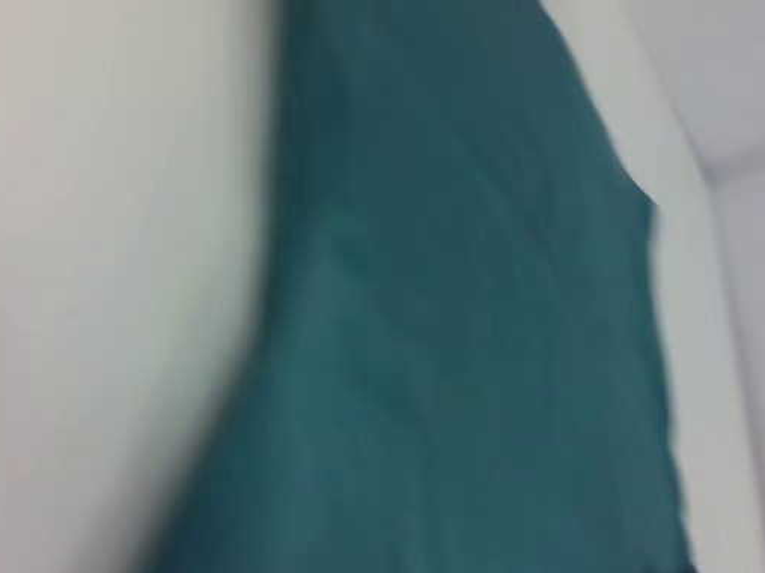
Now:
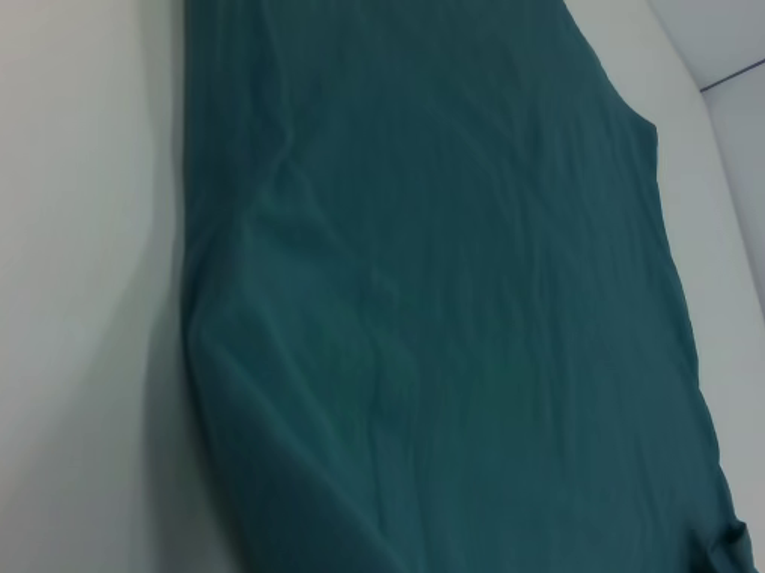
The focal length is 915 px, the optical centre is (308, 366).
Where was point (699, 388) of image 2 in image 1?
[672, 449]
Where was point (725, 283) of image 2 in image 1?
[707, 359]
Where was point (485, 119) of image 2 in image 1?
[503, 183]
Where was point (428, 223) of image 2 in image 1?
[446, 267]
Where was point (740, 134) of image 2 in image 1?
[736, 223]
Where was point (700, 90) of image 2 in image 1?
[704, 178]
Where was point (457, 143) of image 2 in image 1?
[477, 201]
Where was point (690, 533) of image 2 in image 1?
out of view
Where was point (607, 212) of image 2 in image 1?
[604, 279]
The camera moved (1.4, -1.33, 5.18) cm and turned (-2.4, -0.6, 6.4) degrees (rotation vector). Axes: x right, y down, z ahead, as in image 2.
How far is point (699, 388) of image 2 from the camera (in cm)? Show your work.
Match in image 1: (672, 449)
Lens distortion: small
With the camera's turn undone = (672, 449) rotated by (2.4, 0.6, -6.4) degrees = (687, 369)
Parallax in y = 369 − 388 = -19 px
Pixels from centre = 369 − 366 = 3 px
Depth = (focal length × move down − pixels from centre × move ahead) ÷ parallax = (915 × (-1.33) − 3 × 5.18) ÷ (-19) = (-1216.95 − 15.54) ÷ (-19) = -1232.49 ÷ (-19) = 64.9 cm
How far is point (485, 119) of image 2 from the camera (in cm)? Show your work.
Match in image 1: (503, 183)
Lens distortion: small
With the camera's turn undone = (503, 183) rotated by (2.4, 0.6, -6.4) degrees = (491, 121)
Parallax in x = 491 − 485 = 6 px, too small to triangulate
Depth by eye ≈ 48.4 cm
